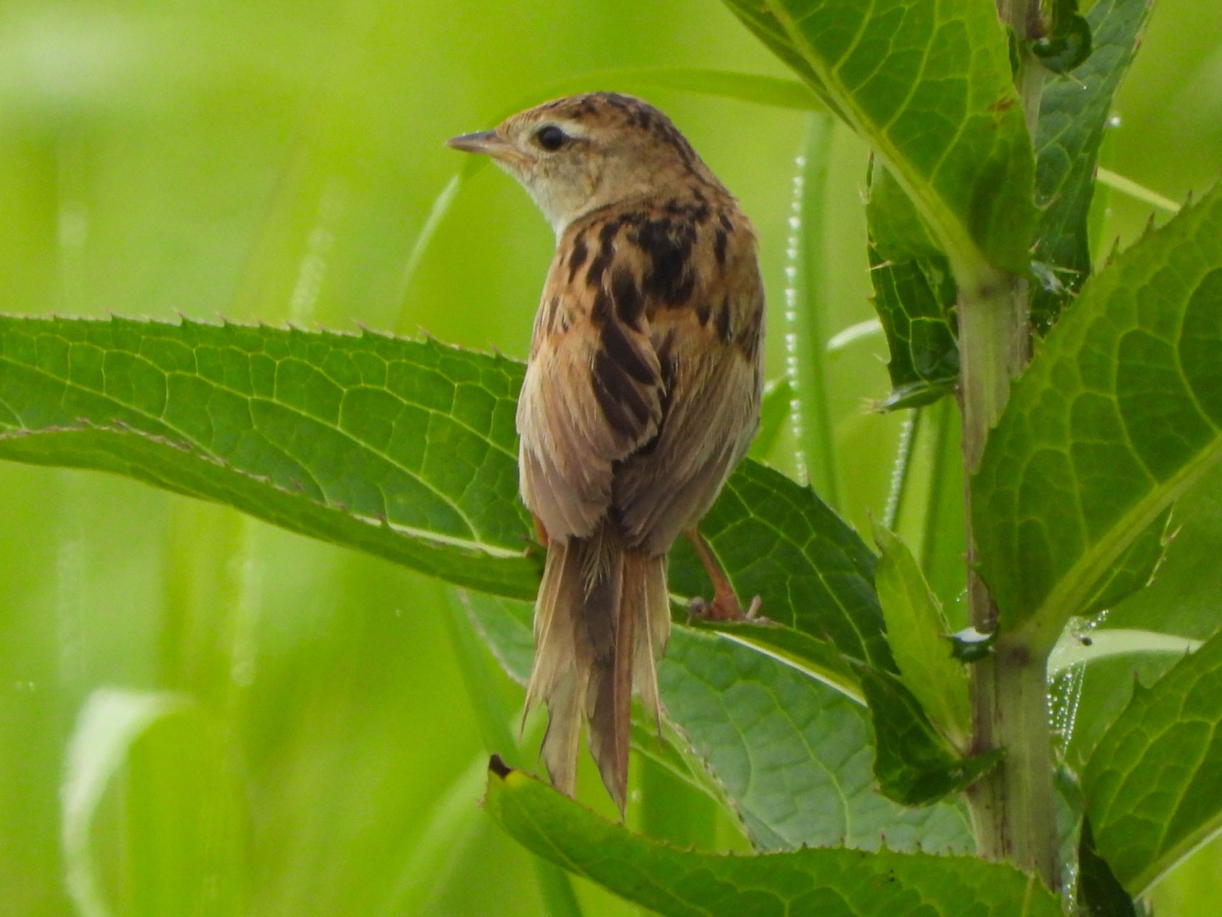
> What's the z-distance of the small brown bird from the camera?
356 mm
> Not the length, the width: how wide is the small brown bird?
39 mm
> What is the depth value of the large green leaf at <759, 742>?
337 mm
